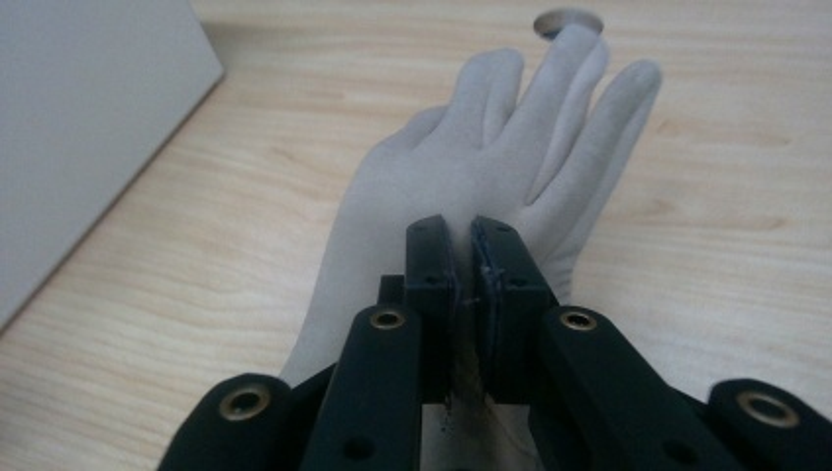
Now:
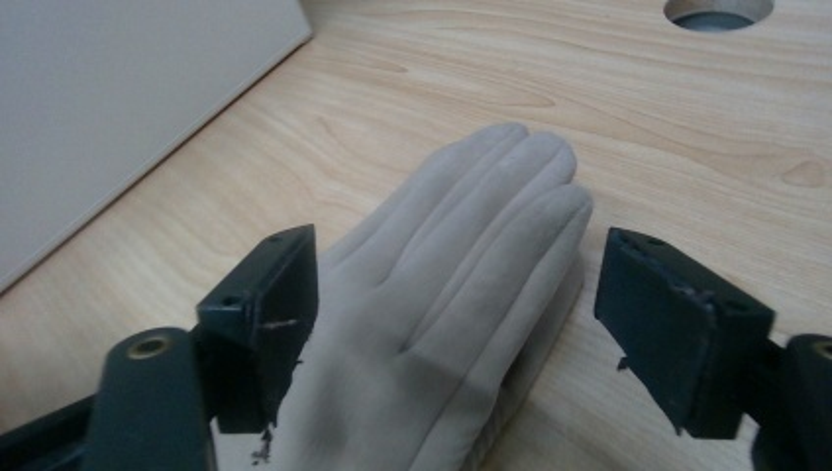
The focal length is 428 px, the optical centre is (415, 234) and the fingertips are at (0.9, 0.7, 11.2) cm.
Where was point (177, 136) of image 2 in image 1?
[111, 192]
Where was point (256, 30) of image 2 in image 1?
[175, 73]
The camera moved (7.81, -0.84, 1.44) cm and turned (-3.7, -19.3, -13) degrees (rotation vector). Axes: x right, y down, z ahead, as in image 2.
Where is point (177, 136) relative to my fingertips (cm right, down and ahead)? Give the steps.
Same point in image 1: (111, 192)
Lens distortion: small
With the camera's turn undone = (111, 192) rotated by (3.7, 19.3, 13) degrees = (305, 129)
Parallax in x = 305 - 177 = 128 px
Pixels from centre = 305 - 415 = -110 px
Depth = (focal length * move right - pixels from centre * move ahead) / parallax = (428 * 7.81 - (-110) * 1.44) / 128 = (3342.68 - (-158.4)) / 128 = 3501.08 / 128 = 27.4 cm
Right of the camera = (x - centre x) * depth / focal length = (177 - 415) * 27.4 / 428 = -15.2 cm
Down from the camera = (y - centre y) * depth / focal length = (136 - 234) * 27.4 / 428 = -6.3 cm
From the fingertips = (right, down, depth) - fingertips = (-15.2, -6.3, 27.4) - (0.9, 0.7, 11.2) = (-16.1, -7.0, 16.2) cm
Between the fingers? no
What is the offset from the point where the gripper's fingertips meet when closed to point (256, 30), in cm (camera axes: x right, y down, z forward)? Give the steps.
Same point in image 1: (175, 73)
Lens distortion: small
With the camera's turn undone = (175, 73) rotated by (3.7, 19.3, 13) degrees = (375, 28)
Parallax in x = 375 - 256 = 119 px
Pixels from centre = 375 - 415 = -40 px
Depth = (focal length * move right - pixels from centre * move ahead) / parallax = (428 * 7.81 - (-40) * 1.44) / 119 = (3342.68 - (-57.6)) / 119 = 3400.28 / 119 = 28.6 cm
Right of the camera ≈ -10.7 cm
Down from the camera ≈ -13.8 cm
From the fingertips = (right, down, depth) - fingertips = (-10.7, -13.8, 28.6) - (0.9, 0.7, 11.2) = (-11.6, -14.5, 17.4) cm
Between the fingers? no
